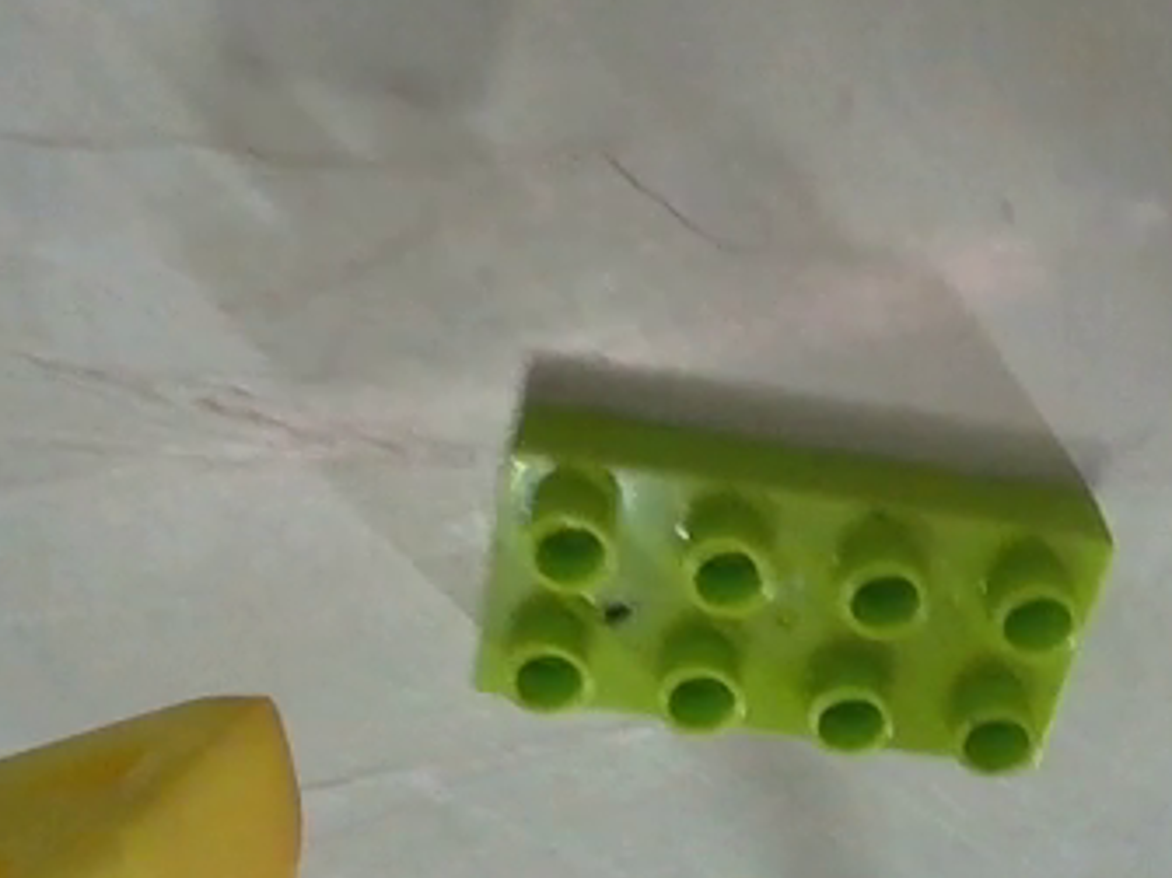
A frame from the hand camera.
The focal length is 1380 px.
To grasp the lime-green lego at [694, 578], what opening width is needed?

32 mm

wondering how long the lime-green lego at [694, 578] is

61 mm

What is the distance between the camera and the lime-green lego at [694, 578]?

137 mm

